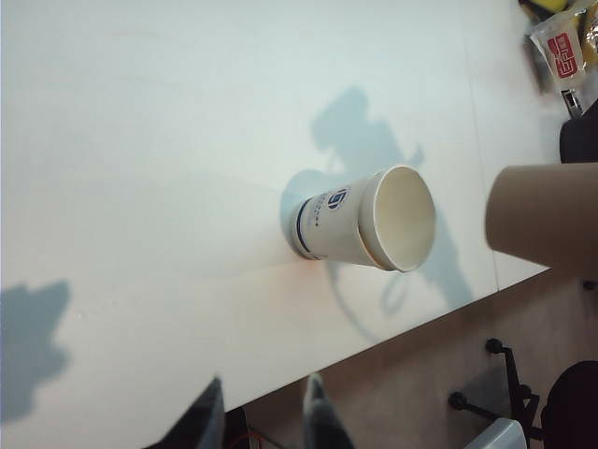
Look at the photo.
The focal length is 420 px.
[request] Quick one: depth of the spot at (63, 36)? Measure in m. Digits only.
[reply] 0.254
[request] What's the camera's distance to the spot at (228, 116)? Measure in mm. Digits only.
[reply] 325
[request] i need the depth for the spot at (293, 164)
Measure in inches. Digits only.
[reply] 14.3
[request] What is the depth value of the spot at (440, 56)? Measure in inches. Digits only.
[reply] 21.1
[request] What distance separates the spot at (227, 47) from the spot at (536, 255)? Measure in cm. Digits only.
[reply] 26.1
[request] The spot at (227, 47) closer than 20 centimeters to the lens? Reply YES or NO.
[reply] NO
